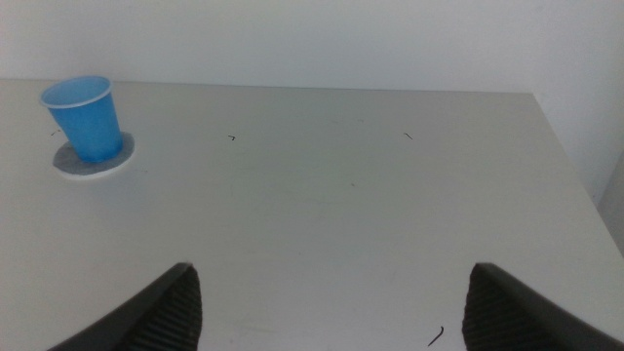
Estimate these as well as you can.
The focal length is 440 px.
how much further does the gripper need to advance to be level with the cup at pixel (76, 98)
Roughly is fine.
Close to 355 mm.

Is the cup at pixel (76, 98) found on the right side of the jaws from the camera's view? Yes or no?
No

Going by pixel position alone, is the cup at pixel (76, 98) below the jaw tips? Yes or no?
No.

